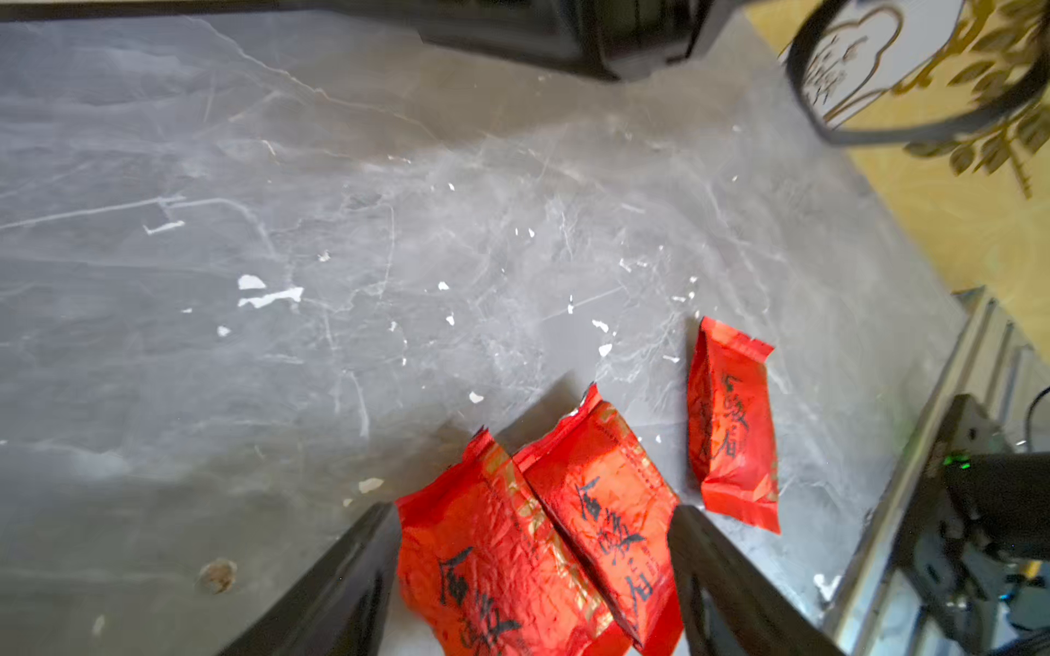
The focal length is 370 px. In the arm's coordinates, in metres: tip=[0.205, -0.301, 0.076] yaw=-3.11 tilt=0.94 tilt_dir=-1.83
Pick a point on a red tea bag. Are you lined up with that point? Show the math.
Red tea bag: pixel (730, 417)
Spot straight below the gripper: (477, 514)
Offset right in the picture ≈ 0.141 m
Offset up in the picture ≈ 0.042 m
Picture right, in the arm's axes = (cos(yaw), sin(yaw)) = (cos(-3.11), sin(-3.11)) = (-1.000, -0.032)
Picture up, in the arm's axes = (-sin(yaw), cos(yaw)) = (0.032, -1.000)
Move = offset right × picture right + offset up × picture up = 0.141 × (-1.000, -0.032) + 0.042 × (0.032, -1.000) = (-0.140, -0.047) m
Target = tip + move = (0.205, -0.301) + (-0.140, -0.047) = (0.065, -0.348) m
Distance to move = √((-0.140)² + (-0.047)²) = 0.148 m
Lined up (within 0.02 m)? 0.148 ≥ 0.02, so no
